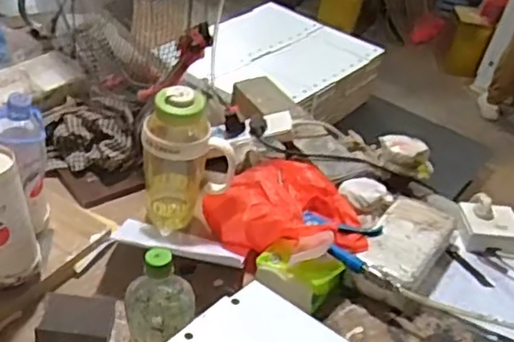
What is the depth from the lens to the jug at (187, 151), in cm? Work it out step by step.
Edges: (174, 85), (184, 228)
Physical span parallel to the image plane ≈ 22.7 cm
Apparent span = sqrt((184 - 174)^2 + (228 - 85)^2) = 143 px
Focal length ≈ 620 px
Distance from the camera = focal length * physical span / apparent span = 620 * 22.7 / 143 = 98.4 cm
